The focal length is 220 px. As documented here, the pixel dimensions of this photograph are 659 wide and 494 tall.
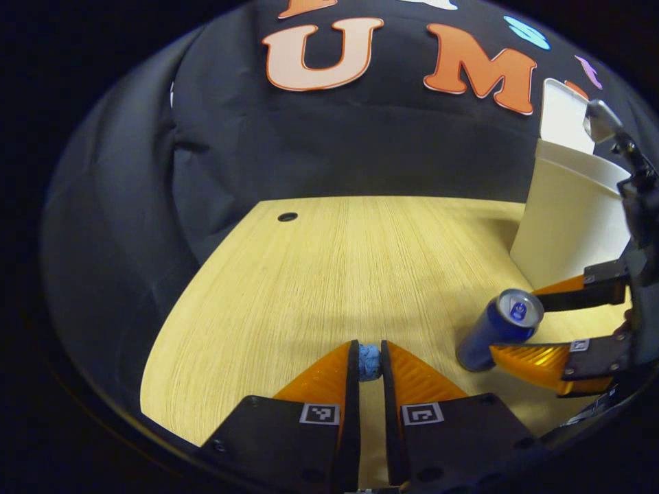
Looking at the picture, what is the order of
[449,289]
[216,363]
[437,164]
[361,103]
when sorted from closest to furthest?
[216,363], [449,289], [361,103], [437,164]

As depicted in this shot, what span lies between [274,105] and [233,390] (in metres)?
0.696

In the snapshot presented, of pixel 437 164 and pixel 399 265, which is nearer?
pixel 399 265

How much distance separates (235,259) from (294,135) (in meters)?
0.399

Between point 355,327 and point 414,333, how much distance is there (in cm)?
8.8

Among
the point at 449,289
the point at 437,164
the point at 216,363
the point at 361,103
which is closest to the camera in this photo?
the point at 216,363

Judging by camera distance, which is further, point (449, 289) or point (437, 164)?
point (437, 164)

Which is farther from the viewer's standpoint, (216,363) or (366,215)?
(366,215)

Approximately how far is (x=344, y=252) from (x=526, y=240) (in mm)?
387

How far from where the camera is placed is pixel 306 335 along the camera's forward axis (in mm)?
296

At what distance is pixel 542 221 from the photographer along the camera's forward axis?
25.4cm

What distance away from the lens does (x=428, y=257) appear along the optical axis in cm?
40.9

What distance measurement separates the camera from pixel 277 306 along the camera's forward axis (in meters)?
0.348

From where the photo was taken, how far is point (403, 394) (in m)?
0.068

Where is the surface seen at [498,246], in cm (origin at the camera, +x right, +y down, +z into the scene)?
(39.2, -0.4, 40.6)

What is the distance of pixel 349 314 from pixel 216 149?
59.0 cm

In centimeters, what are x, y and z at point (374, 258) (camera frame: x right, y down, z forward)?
(8.7, 2.5, 42.2)

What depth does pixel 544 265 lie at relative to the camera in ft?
0.828

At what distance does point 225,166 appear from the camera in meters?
0.555

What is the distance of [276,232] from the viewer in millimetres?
542

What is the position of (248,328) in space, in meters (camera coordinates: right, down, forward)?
(-0.134, 0.144, 0.314)

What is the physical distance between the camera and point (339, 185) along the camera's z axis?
64.3cm
